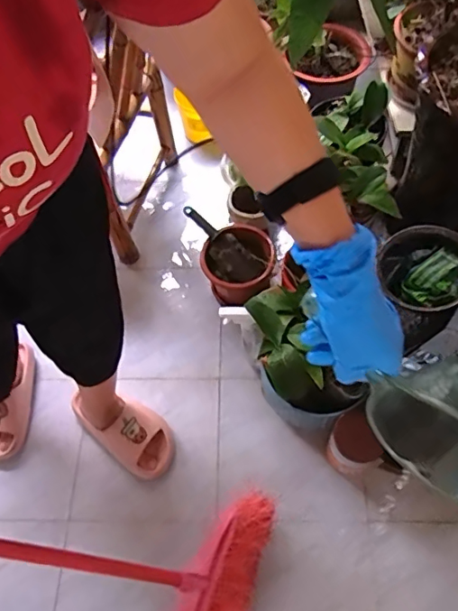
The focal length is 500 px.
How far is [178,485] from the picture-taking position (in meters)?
1.078

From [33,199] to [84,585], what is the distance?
93.5 cm

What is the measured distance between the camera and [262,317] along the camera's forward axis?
1020mm

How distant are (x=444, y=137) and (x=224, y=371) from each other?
682mm

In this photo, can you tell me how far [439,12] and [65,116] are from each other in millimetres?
1321

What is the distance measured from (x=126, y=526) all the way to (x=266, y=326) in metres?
0.505

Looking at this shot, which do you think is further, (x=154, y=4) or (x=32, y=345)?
(x=32, y=345)

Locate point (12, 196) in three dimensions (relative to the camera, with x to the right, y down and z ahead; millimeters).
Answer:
(-120, -61, 278)

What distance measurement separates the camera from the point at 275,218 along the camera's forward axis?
0.441 meters

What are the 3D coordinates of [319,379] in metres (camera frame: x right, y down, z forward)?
(0.176, 0.143, 0.977)

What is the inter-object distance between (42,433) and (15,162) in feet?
3.265

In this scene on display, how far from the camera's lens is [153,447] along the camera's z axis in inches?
42.22

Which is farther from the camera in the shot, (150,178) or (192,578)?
(150,178)

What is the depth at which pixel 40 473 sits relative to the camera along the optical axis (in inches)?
44.64

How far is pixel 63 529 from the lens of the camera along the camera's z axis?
41.67 inches

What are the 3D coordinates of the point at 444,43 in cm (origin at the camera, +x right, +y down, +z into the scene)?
(45.9, -55.5, 104.8)

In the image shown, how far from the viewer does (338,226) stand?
0.418 m

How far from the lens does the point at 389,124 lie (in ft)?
4.527

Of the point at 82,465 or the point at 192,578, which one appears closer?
the point at 192,578

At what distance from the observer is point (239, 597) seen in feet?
2.923

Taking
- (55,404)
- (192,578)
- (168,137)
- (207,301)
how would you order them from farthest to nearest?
1. (168,137)
2. (207,301)
3. (55,404)
4. (192,578)

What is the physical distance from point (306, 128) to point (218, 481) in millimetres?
846

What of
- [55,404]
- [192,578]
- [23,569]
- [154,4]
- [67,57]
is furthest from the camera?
[55,404]
